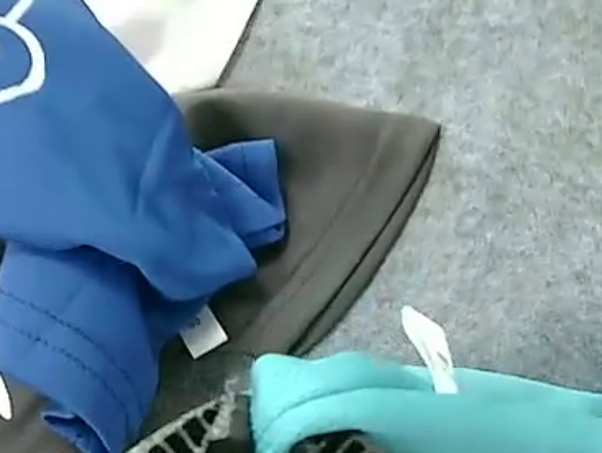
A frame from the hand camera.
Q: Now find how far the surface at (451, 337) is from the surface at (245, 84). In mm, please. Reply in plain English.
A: Around 127 mm, point to point.
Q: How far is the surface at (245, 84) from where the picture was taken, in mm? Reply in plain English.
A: 299 mm, roughly.
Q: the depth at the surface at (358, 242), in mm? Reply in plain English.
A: 267 mm, roughly.
